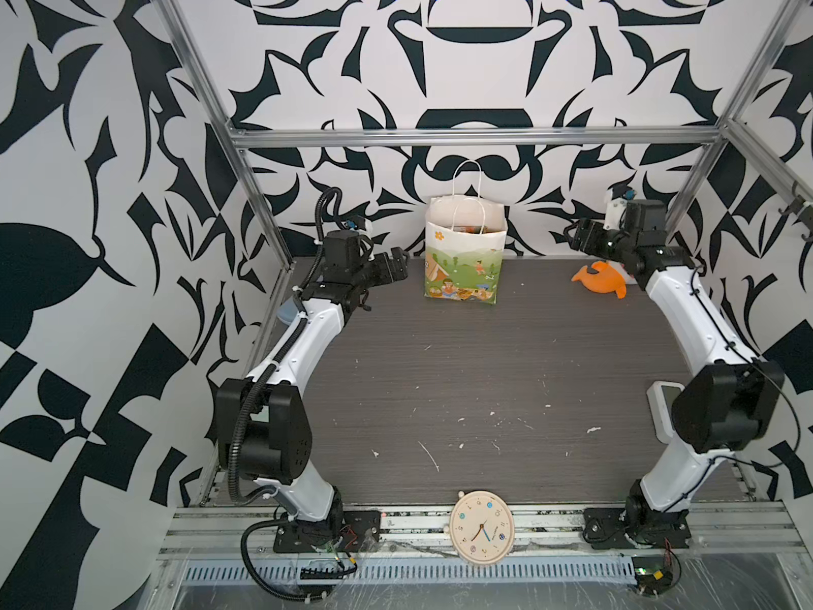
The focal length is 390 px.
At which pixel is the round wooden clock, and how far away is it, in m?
(480, 516), 0.750 m
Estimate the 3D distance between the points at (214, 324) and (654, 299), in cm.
94.7
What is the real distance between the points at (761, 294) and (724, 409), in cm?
51.2
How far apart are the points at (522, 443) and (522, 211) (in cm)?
65.3
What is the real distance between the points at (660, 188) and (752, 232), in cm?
28.7
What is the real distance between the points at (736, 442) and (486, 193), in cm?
81.4
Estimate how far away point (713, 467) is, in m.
0.559
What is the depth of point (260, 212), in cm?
110.3
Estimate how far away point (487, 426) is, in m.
0.897
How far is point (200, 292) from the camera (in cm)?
87.3
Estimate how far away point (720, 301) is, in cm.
95.8
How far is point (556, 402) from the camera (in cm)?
93.0
